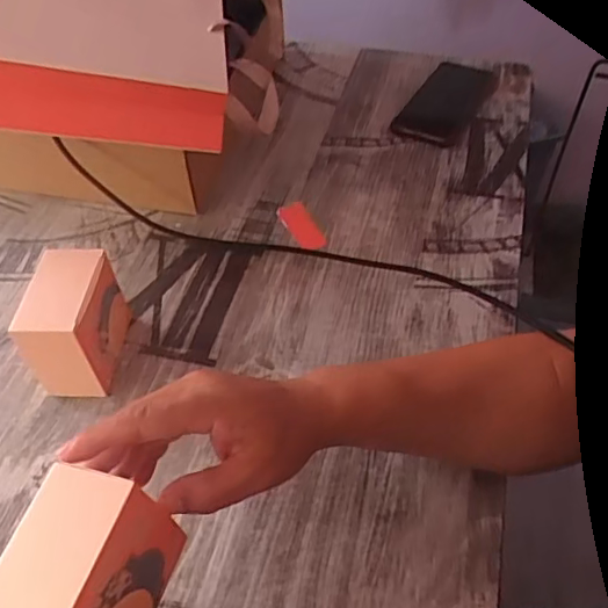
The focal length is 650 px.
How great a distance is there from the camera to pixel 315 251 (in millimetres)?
614

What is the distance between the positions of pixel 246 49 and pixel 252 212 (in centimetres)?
20.1

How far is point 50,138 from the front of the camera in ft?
1.933

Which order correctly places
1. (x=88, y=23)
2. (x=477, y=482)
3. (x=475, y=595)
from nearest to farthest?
(x=475, y=595)
(x=477, y=482)
(x=88, y=23)

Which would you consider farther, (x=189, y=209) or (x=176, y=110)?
(x=189, y=209)

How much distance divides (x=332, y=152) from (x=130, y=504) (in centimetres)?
50.5

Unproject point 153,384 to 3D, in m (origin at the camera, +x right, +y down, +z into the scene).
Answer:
(-0.126, 0.068, 0.543)

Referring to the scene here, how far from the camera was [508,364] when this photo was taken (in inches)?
17.67

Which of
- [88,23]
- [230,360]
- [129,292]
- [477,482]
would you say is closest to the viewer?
[477,482]

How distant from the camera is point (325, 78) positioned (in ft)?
2.783

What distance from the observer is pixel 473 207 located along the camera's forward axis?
26.28 inches

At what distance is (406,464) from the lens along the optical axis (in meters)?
0.482

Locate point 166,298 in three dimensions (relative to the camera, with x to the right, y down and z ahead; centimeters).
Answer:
(-12.8, -0.5, 60.5)

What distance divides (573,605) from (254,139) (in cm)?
104.1

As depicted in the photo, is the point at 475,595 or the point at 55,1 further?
the point at 55,1

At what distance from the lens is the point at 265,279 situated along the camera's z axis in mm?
616

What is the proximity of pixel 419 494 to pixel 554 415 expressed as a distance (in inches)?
4.30

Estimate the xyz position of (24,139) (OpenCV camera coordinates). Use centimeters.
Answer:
(-25.4, -14.9, 59.0)

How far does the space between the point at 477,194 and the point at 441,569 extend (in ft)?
1.293

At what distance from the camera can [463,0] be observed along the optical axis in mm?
1289

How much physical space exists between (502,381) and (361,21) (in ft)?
2.870

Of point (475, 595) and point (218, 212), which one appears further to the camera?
point (218, 212)

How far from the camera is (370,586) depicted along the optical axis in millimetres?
428
